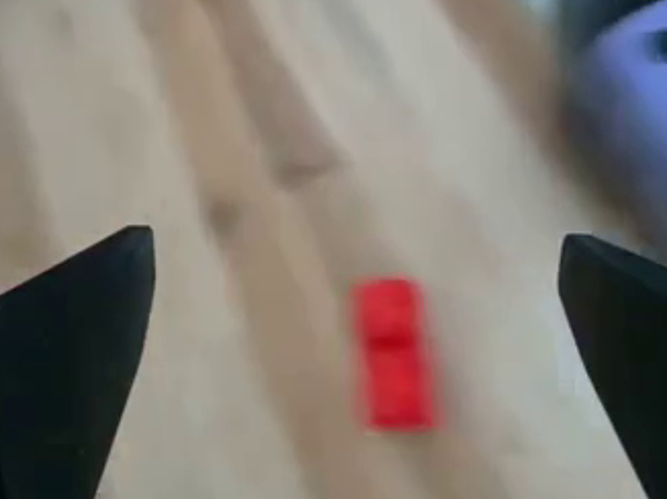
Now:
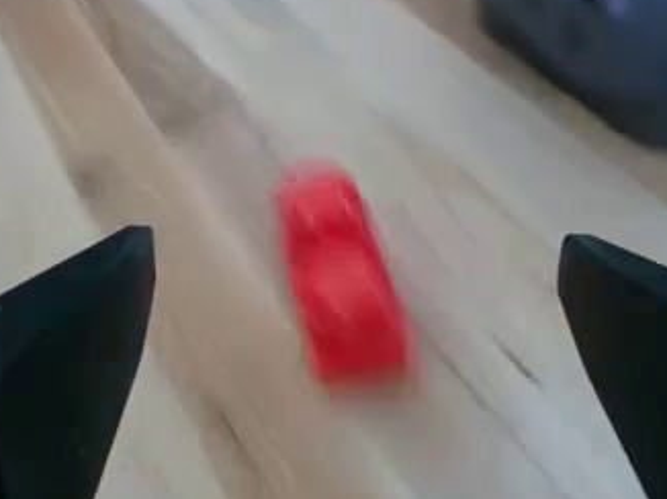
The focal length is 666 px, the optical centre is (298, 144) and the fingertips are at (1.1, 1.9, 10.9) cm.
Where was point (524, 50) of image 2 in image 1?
[588, 156]
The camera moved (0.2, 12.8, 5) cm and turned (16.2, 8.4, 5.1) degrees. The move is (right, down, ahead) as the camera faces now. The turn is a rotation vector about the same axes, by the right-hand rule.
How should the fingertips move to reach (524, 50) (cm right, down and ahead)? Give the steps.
Same point in image 1: (588, 156)
Lens distortion: small
Corrected for the turn = (588, 156) rotated by (-16.2, -8.4, -5.1) degrees = (495, 323)
Shift in y = 323 - 50 = 273 px
Pixels from centre = 323 - 144 = 179 px
Depth = (focal length × move down - pixels from centre × move ahead) / shift = (666 × 12.8 - 179 × 5) / 273 = (8524.8 - 895) / 273 = 7629.8 / 273 = 27.9 cm
Right of the camera = (x - centre x) × depth / focal length = (524 - 298) × 27.9 / 666 = 9.5 cm
Down from the camera = (y - centre y) × depth / focal length = (50 - 144) × 27.9 / 666 = -3.9 cm
Offset = (right, down, depth) - fingertips = (9.5, -3.9, 27.9) - (1.1, 1.9, 10.9) = (8.4, -5.8, 17.0) cm
Between the fingers? no
